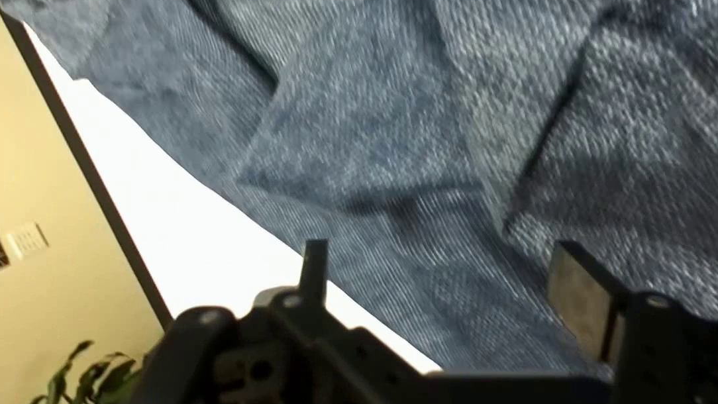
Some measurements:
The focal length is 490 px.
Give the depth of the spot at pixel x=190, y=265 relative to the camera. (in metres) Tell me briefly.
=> It's roughly 0.589 metres from the lens.
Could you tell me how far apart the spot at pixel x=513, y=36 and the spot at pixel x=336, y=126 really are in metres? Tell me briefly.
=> Just about 0.112 metres.
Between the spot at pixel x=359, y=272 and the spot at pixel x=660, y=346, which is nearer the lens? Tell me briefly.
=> The spot at pixel x=660, y=346.
